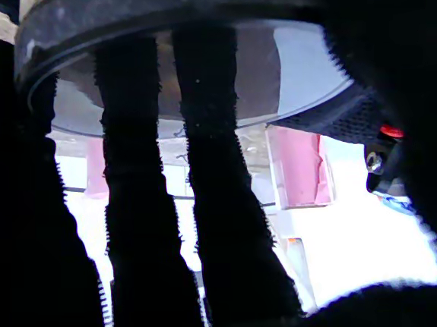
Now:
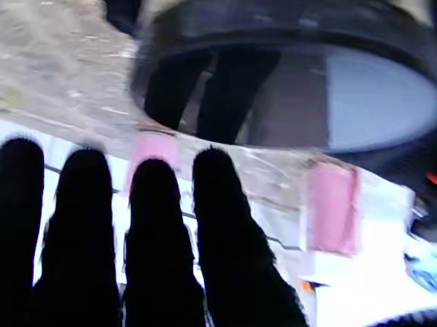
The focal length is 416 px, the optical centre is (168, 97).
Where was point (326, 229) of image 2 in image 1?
[298, 183]
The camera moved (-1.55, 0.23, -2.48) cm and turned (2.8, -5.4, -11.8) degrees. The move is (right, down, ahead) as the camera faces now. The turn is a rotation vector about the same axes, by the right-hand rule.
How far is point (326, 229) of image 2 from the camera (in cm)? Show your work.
Same point in image 1: (298, 183)
Lens distortion: small
Corrected for the turn = (298, 183) rotated by (-2.8, 5.4, 11.8) degrees = (320, 238)
Parallax in y = 238 - 229 = 9 px, too small to triangulate
Depth by eye ~ 42.4 cm
